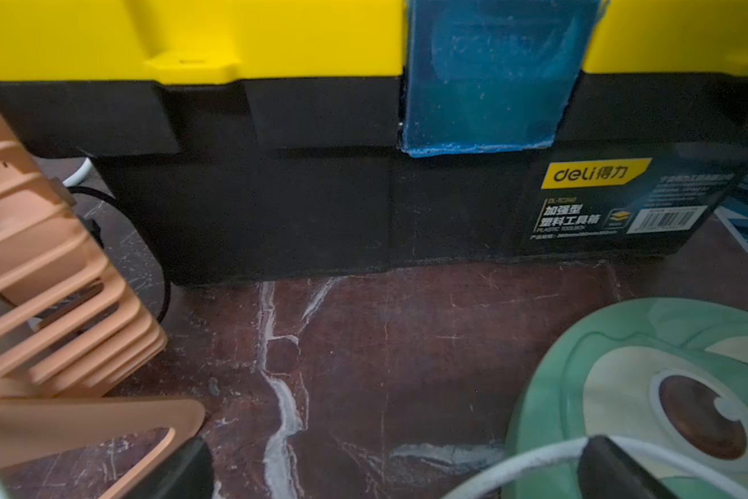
1. Compute the distance between the fingertips and the orange desk fan near (5, 322). Answer in cm. No need to be exact.
11
